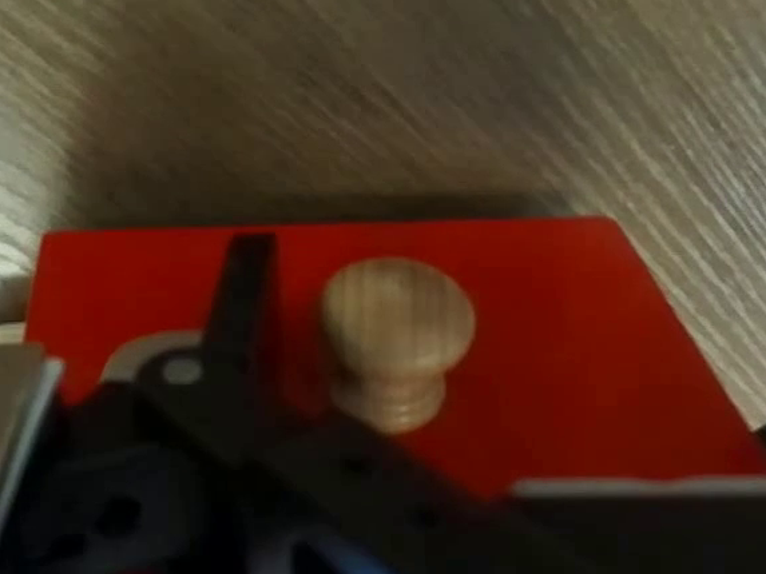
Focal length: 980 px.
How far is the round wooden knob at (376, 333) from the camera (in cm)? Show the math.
True size: about 2.4 cm
Edges: (320, 306), (451, 370)
Size in the image = sqrt((451 - 320)^2 + (370 - 306)^2) = 146 px
Distance = focal length * true size / size in the image = 980 * 2.4 / 146 = 16.1 cm
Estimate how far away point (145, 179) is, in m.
0.197
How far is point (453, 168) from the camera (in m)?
0.208
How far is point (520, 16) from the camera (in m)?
0.189
